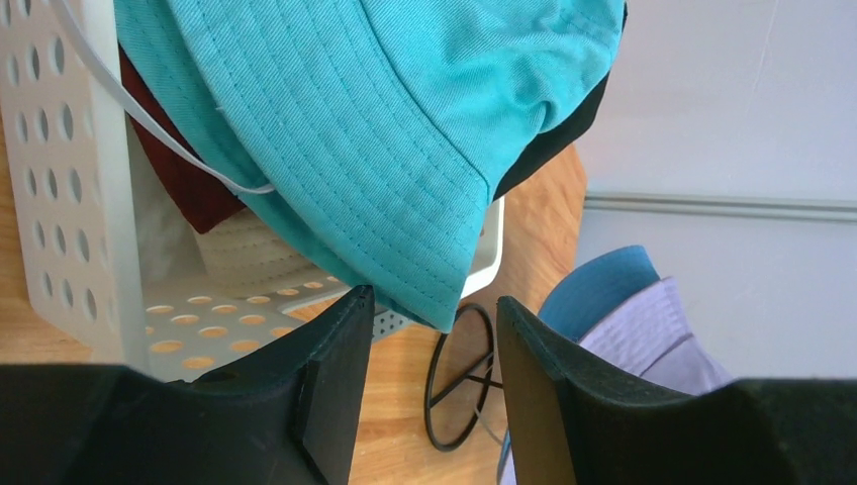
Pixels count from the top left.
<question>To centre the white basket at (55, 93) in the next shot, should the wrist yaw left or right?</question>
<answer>left</answer>
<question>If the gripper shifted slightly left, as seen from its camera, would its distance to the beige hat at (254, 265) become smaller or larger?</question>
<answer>smaller</answer>
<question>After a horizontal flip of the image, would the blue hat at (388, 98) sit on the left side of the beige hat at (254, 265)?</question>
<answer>yes</answer>
